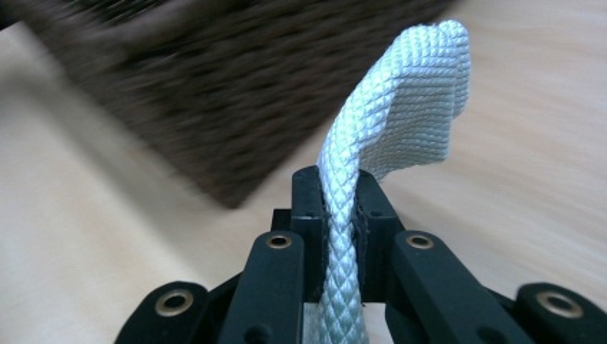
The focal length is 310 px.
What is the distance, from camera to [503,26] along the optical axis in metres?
0.27

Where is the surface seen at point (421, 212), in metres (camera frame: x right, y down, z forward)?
(0.069, 0.024, 0.180)

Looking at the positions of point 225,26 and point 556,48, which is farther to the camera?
point 556,48

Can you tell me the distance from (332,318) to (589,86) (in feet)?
0.85

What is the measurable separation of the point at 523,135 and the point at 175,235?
232 millimetres

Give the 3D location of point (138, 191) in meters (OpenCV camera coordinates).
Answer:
(-0.116, 0.014, 0.218)

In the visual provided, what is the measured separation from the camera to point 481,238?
6.55 inches

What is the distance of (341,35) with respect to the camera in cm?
20.6

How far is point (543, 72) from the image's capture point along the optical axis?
231 mm

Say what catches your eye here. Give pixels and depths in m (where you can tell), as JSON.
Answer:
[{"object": "cloth", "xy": [408, 101]}, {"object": "basket", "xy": [215, 92], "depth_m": 0.158}]

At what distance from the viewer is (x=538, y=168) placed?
186mm

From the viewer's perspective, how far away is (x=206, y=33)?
14.0 centimetres

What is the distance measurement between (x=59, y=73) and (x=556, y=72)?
0.46 meters

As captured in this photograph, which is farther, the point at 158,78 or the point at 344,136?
the point at 158,78

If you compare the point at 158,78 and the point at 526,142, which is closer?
the point at 158,78

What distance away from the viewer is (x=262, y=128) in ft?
0.63

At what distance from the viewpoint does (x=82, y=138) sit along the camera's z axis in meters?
0.26

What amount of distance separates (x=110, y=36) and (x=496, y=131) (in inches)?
8.80
